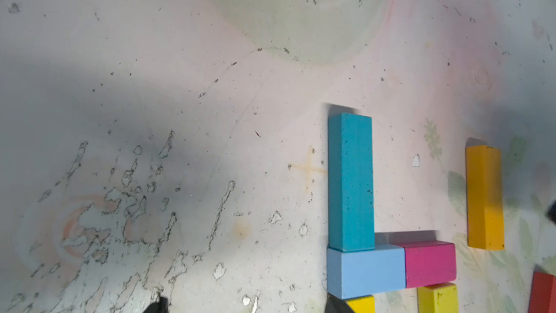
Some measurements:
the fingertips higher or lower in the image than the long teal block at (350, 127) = lower
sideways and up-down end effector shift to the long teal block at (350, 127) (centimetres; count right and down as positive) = [7, -2]
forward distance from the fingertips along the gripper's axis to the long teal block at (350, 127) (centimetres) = 10
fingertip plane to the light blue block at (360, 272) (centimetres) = 6
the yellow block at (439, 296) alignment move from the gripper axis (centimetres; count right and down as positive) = [15, 10]
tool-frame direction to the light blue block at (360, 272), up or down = down
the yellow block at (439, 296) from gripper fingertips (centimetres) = 19
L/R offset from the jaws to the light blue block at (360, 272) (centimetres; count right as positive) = 7
